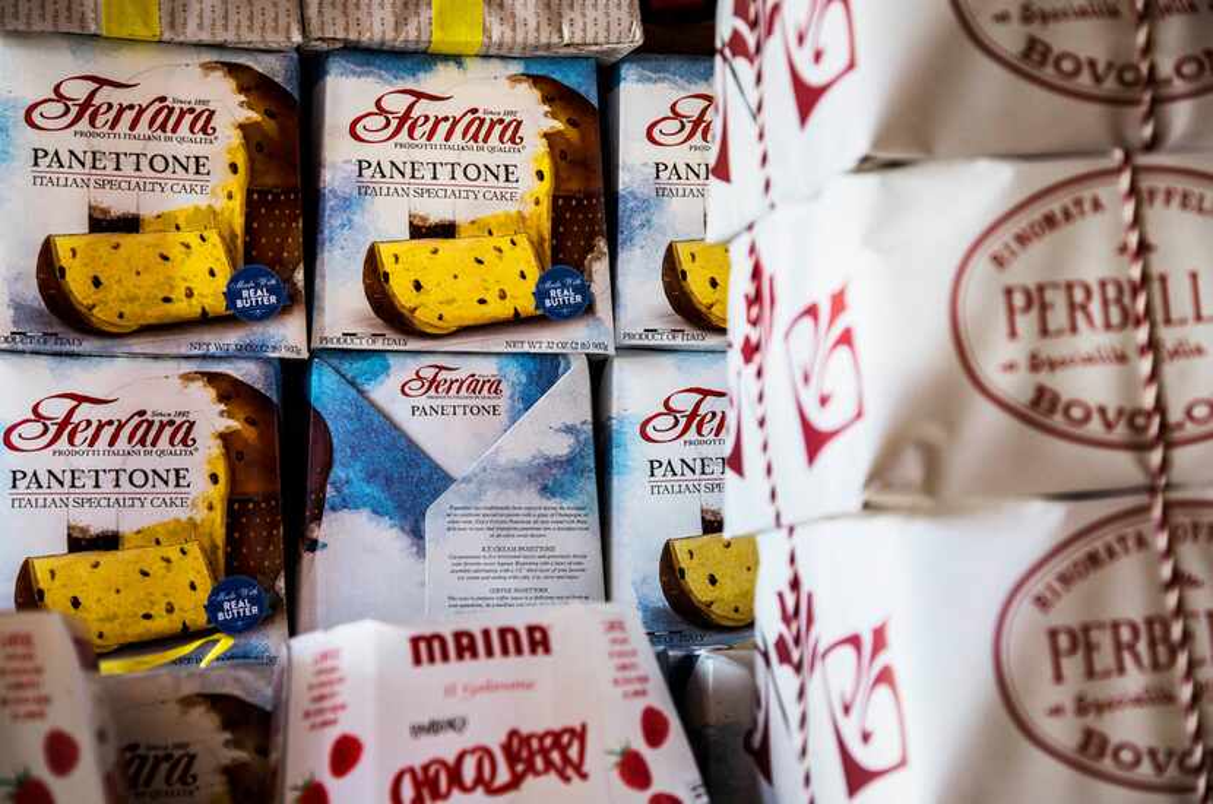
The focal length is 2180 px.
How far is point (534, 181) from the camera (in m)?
1.415
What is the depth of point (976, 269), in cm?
94.6
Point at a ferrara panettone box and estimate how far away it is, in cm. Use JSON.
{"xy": [446, 487], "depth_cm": 137.8}
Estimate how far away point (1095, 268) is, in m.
0.951
